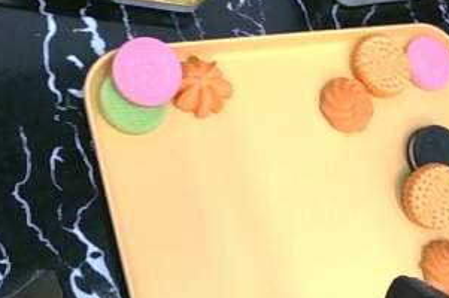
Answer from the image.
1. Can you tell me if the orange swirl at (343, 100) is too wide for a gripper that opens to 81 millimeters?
No.
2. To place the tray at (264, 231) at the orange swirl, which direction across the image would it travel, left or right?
Right.
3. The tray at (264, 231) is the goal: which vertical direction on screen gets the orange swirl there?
Down.
